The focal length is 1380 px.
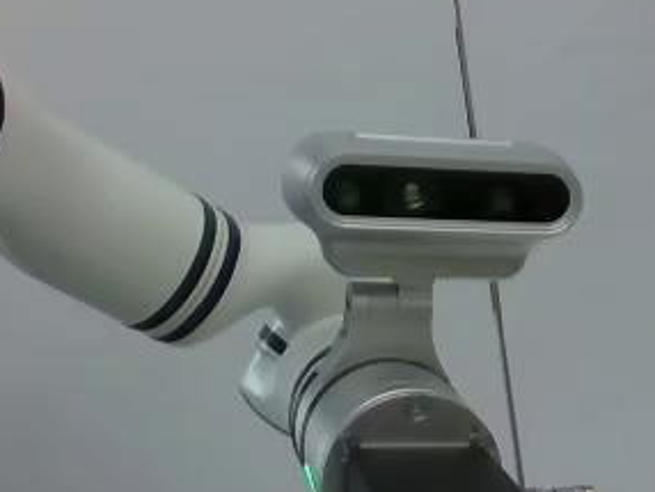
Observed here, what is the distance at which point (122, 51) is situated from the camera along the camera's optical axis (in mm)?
827

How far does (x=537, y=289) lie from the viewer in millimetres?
844

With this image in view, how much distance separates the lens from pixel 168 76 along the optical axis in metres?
0.829

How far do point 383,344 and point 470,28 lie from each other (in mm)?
365

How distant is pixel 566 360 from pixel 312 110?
21.8 centimetres

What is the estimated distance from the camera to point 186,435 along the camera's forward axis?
32.84 inches

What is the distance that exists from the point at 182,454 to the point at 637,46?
0.370m

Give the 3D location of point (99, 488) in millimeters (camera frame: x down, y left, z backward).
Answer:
(144, 134, -834)

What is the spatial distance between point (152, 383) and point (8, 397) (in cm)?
8.2

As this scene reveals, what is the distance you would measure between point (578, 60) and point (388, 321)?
37.5cm

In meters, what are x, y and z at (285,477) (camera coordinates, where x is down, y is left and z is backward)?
(0.140, 0.026, -0.837)

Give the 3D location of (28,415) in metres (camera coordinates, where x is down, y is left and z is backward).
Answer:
(0.100, 0.174, -0.831)

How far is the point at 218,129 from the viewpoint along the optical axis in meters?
0.832

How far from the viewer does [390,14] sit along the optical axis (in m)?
0.832

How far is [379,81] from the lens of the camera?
834 millimetres

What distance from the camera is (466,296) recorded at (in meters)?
0.844

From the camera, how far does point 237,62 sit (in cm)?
83.0

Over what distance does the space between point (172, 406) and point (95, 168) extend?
1.088ft
